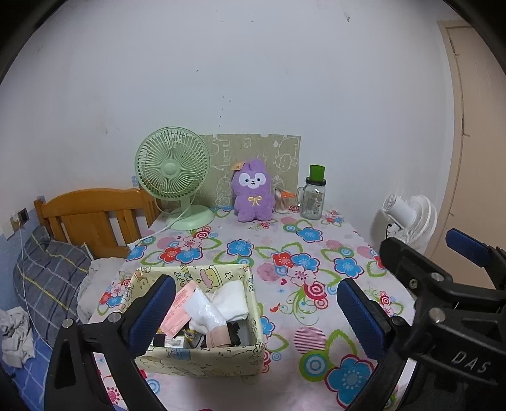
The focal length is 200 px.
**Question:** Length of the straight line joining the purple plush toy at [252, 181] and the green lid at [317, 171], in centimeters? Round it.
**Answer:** The actual distance between the purple plush toy at [252, 181] and the green lid at [317, 171] is close to 22 centimeters.

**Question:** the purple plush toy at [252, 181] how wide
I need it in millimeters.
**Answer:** The purple plush toy at [252, 181] has a width of 123 millimeters.

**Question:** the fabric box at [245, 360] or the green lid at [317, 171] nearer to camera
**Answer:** Comparing the fabric box at [245, 360] and the green lid at [317, 171], the smaller distance from the camera belongs to the fabric box.

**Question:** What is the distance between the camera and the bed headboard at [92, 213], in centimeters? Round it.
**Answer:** Seen from the camera, the bed headboard at [92, 213] lies at a depth of 68 centimeters.

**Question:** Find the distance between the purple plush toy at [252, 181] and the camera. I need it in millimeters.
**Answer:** The purple plush toy at [252, 181] sits 649 millimeters from the camera.

